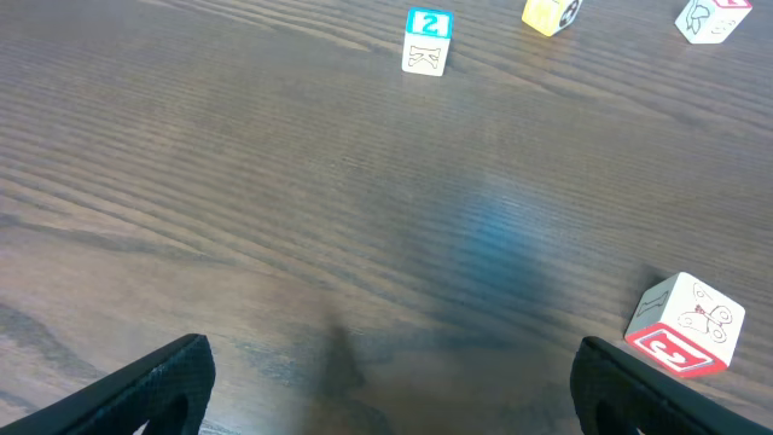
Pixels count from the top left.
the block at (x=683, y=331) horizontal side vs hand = Right
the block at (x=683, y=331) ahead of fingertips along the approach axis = 2.1 in
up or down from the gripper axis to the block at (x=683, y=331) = Down
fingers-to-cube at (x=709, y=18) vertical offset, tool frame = Up 3.1 in
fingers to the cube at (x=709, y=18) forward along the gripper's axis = 10.5 in
